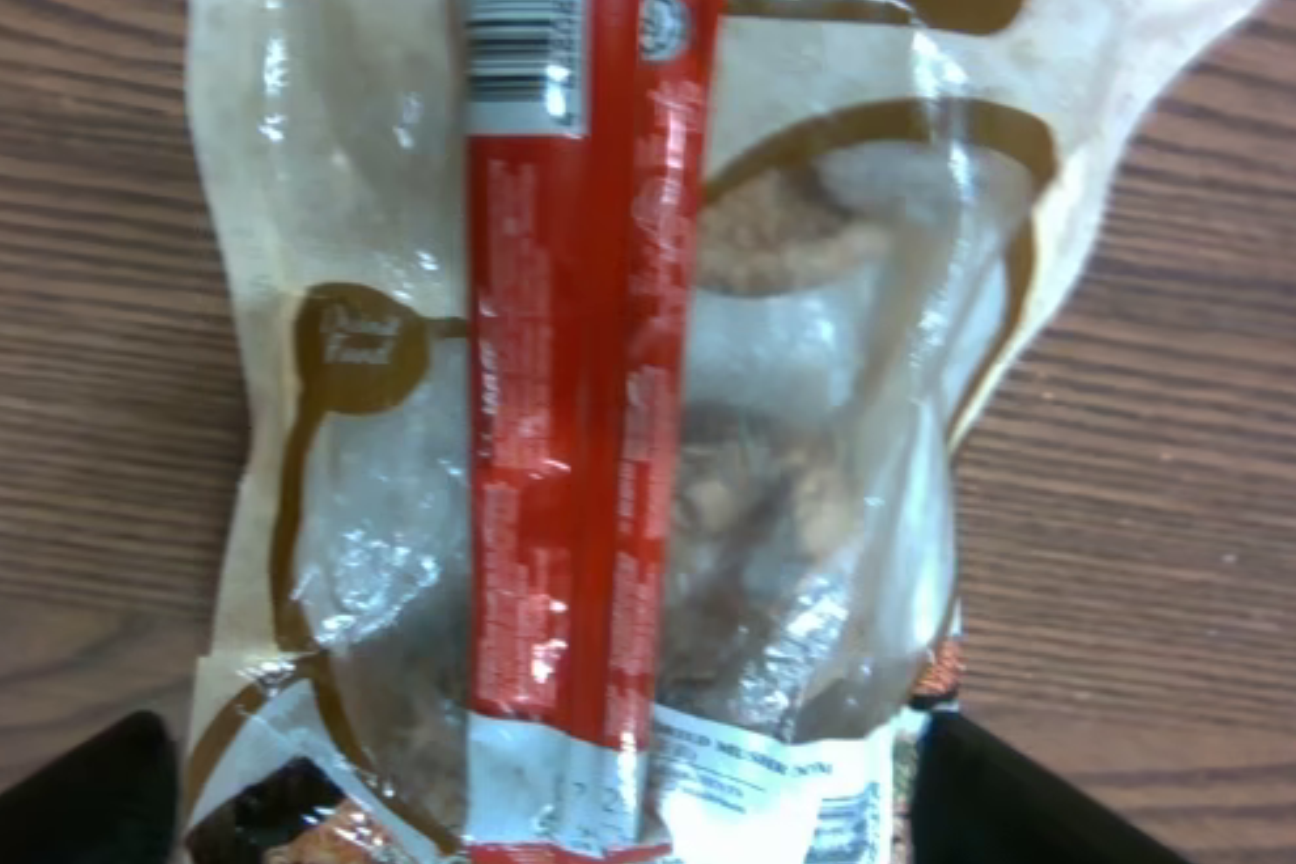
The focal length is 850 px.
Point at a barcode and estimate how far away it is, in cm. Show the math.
Location: (543, 100)
Endpoints: (469, 61), (585, 61)
Apparent size = 585 - 469 = 116 px
Actual size ≈ 1.3 cm
Distance = focal length × actual size / apparent size = 850 × 1.3 / 116 = 9.5 cm
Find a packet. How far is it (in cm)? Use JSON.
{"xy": [928, 108], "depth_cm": 10.7}
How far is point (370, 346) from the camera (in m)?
0.135
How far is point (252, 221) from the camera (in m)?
0.131
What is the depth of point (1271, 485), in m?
0.156
